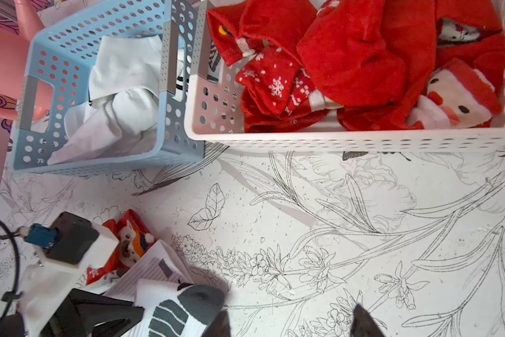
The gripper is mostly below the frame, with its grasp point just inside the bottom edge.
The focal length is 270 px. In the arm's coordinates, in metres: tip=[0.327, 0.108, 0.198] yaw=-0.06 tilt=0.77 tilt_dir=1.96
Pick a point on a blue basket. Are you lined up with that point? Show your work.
Blue basket: at (131, 15)
Going straight down, the gripper lands at: (366, 268)
Offset right in the image ≈ -0.297 m
Offset up in the image ≈ 0.311 m
Image right, in the arm's axes = (cos(yaw), sin(yaw)) = (cos(-0.06), sin(-0.06)) = (0.998, -0.060)
Image up, in the arm's axes = (-sin(yaw), cos(yaw)) = (0.060, 0.998)
Move = offset right × image right + offset up × image up = -0.297 × (0.998, -0.060) + 0.311 × (0.060, 0.998) = (-0.278, 0.328) m
Goal = tip + move = (0.327, 0.108) + (-0.278, 0.328) = (0.049, 0.436) m
Distance to move = √((-0.278)² + 0.328²) = 0.430 m
Lined up (within 0.02 m)? 0.430 ≥ 0.02, so no
